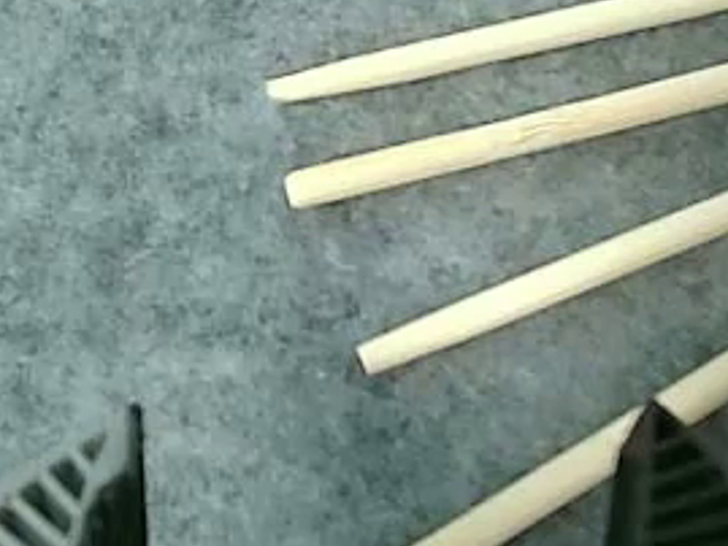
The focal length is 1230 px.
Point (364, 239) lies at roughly 0.16 metres from the camera.
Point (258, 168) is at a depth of 0.16 metres.
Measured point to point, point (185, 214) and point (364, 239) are 0.02 metres apart.
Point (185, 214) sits 0.16 metres from the camera.
